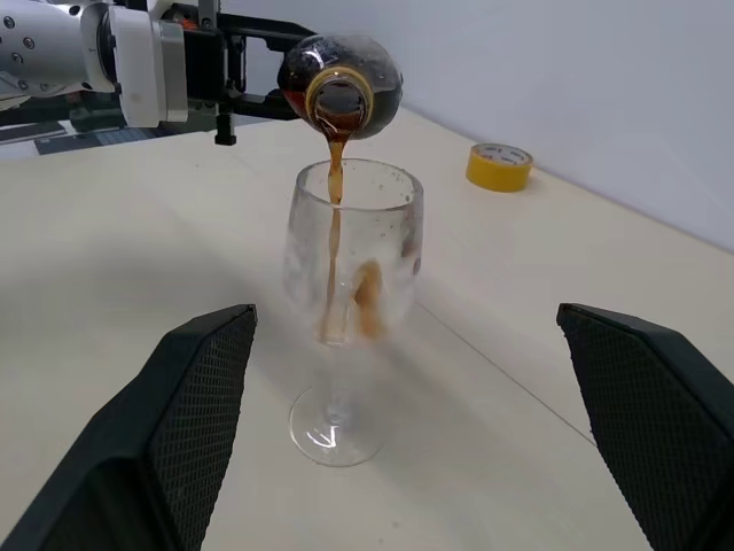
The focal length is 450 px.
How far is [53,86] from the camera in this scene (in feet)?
0.883

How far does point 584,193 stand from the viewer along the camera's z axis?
0.634 metres

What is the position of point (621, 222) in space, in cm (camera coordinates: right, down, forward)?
(33.7, -6.7, 57.9)

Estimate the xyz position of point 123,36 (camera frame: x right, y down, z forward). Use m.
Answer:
(-0.124, -0.125, 0.234)

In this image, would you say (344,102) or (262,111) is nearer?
(344,102)

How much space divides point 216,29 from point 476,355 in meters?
0.294

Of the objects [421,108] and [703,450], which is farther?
[421,108]

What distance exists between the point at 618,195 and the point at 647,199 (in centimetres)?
3.7

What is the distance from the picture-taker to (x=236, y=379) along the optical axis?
3.52 inches

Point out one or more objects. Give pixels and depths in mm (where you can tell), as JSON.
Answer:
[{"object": "dark brown drink", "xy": [334, 224]}, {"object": "yellow tape roll", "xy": [499, 167], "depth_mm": 594}]

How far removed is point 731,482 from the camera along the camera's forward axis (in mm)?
57

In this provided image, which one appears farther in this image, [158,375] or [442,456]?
[442,456]

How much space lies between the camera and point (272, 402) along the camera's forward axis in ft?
1.035

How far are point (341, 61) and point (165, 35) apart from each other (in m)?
0.110

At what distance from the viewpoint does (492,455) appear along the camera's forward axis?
0.296 m

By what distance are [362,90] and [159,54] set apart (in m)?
0.123

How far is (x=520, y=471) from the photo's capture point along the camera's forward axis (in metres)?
0.288

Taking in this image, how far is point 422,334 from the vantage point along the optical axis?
38.4 centimetres
